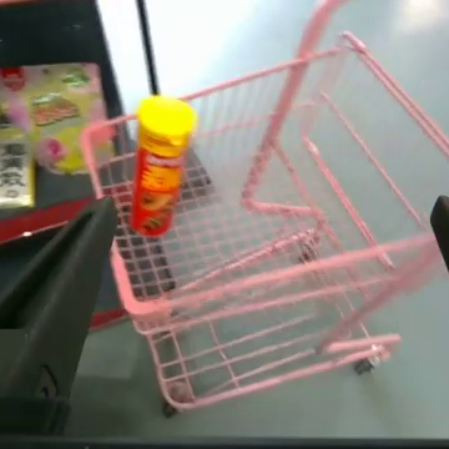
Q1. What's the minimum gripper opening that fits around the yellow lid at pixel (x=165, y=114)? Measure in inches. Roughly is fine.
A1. about 3 in

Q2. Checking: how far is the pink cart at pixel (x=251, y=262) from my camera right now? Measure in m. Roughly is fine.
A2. about 1.18 m

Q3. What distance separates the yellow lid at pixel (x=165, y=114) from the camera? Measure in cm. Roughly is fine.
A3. about 48 cm

